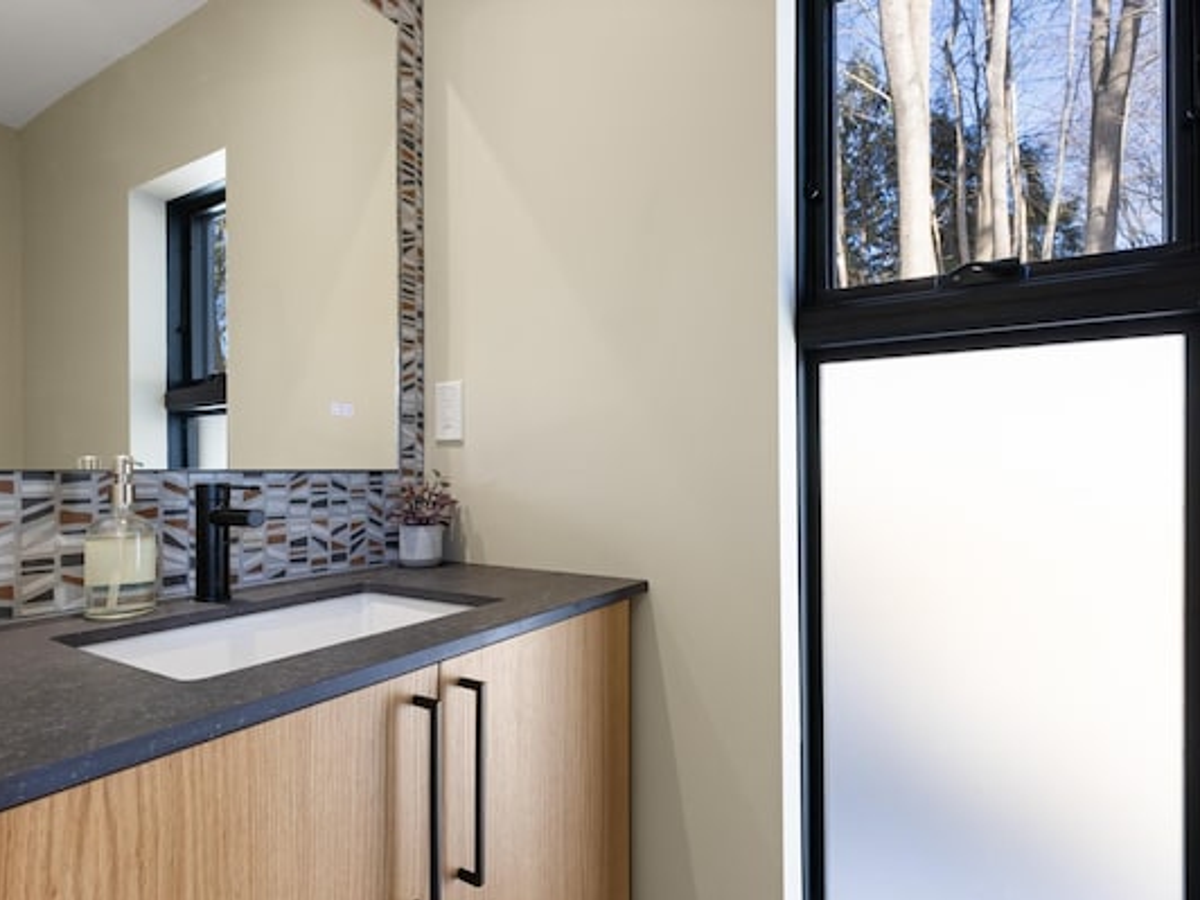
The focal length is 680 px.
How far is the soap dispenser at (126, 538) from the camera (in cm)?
98.2
